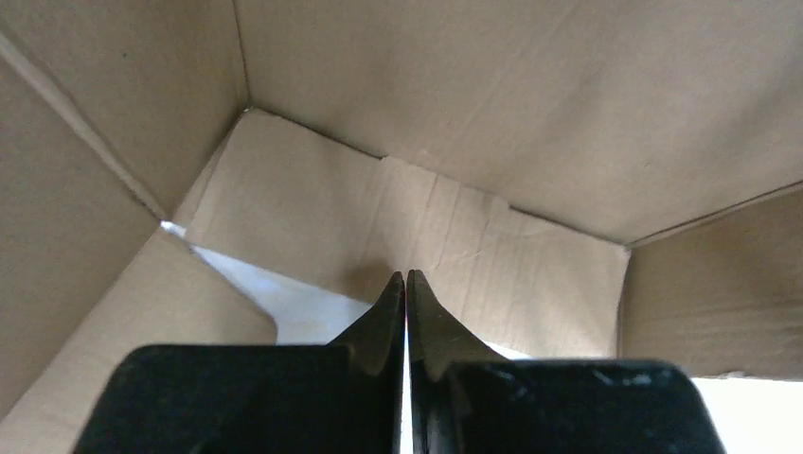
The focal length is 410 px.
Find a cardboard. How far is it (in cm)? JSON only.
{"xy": [332, 217], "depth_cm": 17.0}
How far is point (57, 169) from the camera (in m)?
0.10
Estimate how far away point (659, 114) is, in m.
0.11
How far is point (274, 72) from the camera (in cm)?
14.7
